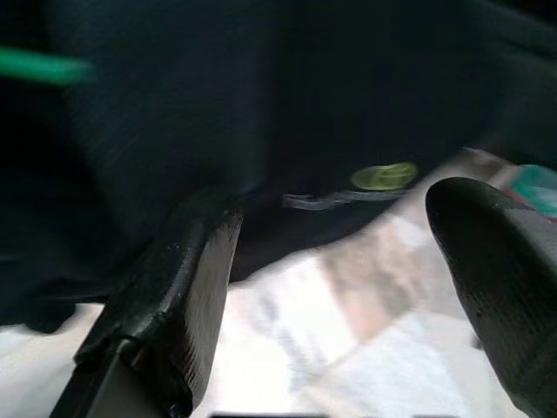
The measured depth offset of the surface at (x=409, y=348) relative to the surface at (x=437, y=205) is 82.6 centimetres.
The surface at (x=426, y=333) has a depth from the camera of 96.9 centimetres.
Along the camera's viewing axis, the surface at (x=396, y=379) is 86.1 centimetres out.
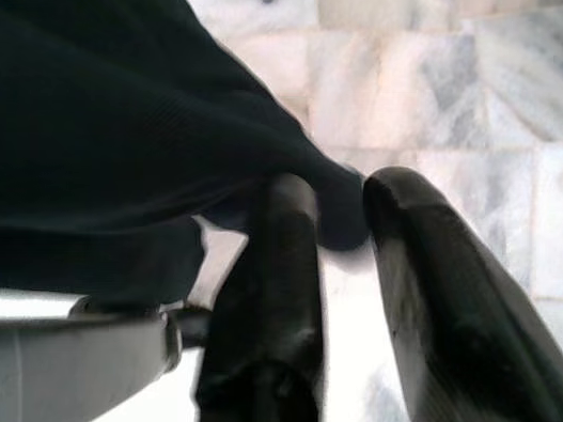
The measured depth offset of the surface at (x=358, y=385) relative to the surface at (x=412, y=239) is 65.9 centimetres.
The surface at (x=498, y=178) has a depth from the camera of 81.9 centimetres.
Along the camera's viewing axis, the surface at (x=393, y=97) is 85.4 centimetres out.
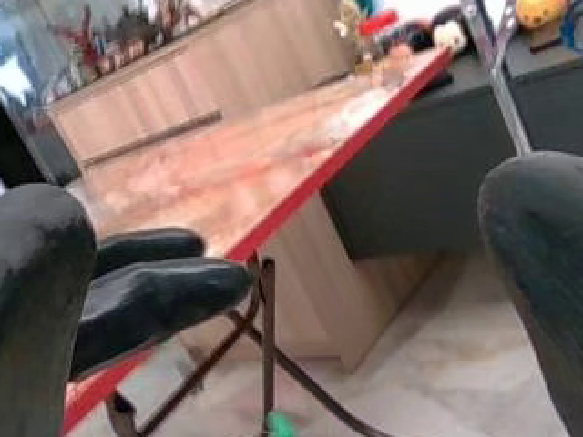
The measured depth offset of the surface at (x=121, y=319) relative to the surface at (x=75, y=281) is 9.9 centimetres.
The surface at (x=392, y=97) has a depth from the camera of 87.2 centimetres.
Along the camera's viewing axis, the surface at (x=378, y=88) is 91.4 centimetres out.
